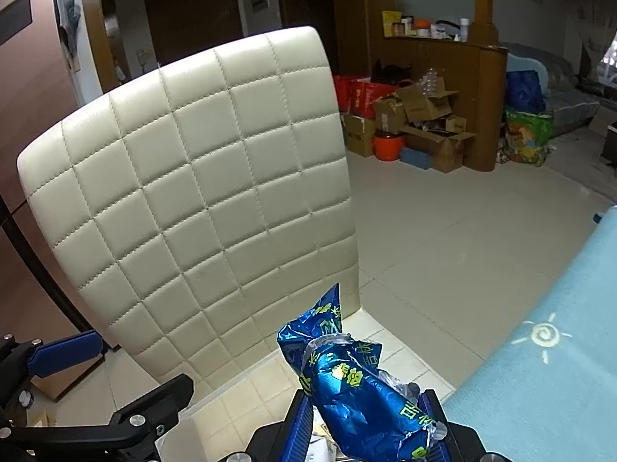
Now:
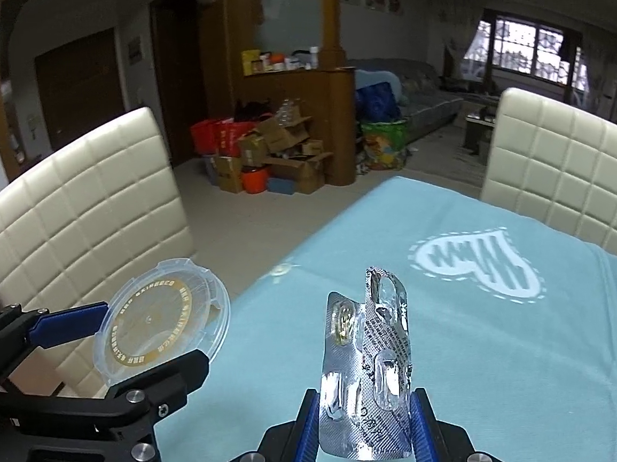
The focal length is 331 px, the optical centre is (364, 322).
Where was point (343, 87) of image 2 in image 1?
[493, 68]
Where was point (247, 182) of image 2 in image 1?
[379, 147]
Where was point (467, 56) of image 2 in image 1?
[603, 60]
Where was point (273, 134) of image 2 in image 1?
[414, 102]
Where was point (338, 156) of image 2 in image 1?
[481, 139]
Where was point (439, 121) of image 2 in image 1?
[577, 122]
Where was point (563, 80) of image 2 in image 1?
out of view
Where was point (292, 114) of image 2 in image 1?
[436, 85]
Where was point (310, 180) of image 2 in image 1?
[448, 158]
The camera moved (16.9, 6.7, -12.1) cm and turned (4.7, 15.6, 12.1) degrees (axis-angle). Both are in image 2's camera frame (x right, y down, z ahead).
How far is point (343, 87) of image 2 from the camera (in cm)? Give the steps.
Match in image 1: (493, 68)
Lens distortion: too large to triangulate
Depth by eye ≈ 172.3 cm
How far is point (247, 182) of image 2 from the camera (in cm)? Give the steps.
Match in image 1: (379, 147)
Lens distortion: too large to triangulate
Depth by eye ≈ 212.9 cm
